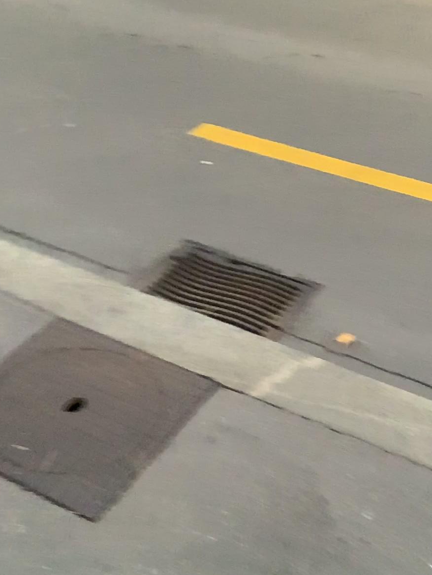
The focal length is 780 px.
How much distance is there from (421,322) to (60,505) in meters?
1.30

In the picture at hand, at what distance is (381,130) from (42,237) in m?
1.75

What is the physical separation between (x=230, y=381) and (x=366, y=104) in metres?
2.31

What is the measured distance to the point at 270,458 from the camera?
1833 millimetres

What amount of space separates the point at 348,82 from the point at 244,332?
2330 millimetres

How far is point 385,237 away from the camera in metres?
2.87

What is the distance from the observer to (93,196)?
3050 millimetres

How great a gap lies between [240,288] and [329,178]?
86cm

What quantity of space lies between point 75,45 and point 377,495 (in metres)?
3.49

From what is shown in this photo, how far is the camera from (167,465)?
1801 mm

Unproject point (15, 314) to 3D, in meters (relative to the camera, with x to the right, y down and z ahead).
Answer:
(-0.57, 0.08, 2.25)

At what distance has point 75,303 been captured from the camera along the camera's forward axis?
2324 millimetres

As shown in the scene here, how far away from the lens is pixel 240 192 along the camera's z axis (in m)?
3.12

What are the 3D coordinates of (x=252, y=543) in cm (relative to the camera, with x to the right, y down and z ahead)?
(7, 52, 163)

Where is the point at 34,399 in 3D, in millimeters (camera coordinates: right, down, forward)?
(-452, 278, 1981)

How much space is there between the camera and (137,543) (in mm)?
1612

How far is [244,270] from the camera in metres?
2.69

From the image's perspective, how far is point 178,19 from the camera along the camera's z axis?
4.83 m
